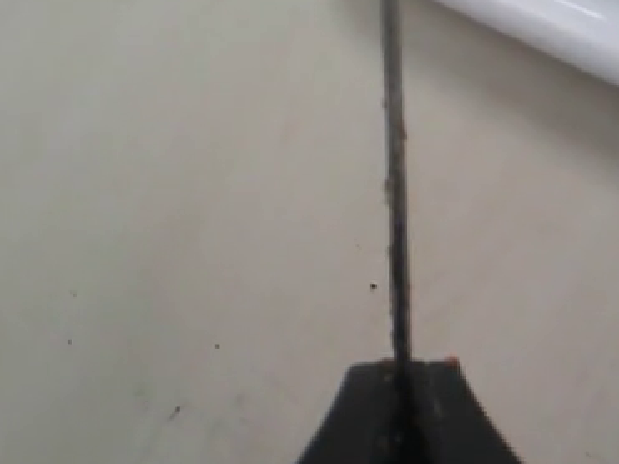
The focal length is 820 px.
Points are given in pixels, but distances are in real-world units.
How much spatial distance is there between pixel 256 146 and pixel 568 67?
3.85 inches

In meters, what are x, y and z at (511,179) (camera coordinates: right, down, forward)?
(0.049, -0.013, 0.195)

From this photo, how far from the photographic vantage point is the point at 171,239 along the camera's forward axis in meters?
0.262

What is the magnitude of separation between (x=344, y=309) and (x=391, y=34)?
0.076 m

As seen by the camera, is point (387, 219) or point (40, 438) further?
point (40, 438)

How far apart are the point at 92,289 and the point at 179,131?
5.9cm

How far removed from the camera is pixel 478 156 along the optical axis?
20.2 centimetres

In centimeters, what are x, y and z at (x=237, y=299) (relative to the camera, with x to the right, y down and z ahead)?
(-2.0, 1.9, 23.9)

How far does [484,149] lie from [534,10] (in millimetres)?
36

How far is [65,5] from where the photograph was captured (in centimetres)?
32.7

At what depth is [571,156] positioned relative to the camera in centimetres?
18.7

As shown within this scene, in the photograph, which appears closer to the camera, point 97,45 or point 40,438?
point 40,438

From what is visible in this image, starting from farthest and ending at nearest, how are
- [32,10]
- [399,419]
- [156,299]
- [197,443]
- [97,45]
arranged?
[32,10]
[97,45]
[156,299]
[197,443]
[399,419]

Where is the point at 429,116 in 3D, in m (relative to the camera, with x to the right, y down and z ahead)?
(0.032, -0.031, 0.214)

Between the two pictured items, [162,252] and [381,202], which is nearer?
[381,202]

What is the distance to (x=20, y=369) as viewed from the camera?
290 mm

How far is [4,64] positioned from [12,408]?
0.139 metres

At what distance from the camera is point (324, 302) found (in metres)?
0.221

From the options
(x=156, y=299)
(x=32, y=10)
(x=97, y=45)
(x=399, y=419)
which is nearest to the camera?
(x=399, y=419)

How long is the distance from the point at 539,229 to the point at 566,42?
0.146 feet

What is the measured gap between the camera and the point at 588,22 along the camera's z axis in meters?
0.189

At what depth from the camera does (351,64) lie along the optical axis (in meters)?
0.234

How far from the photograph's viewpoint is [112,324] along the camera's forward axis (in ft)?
0.882
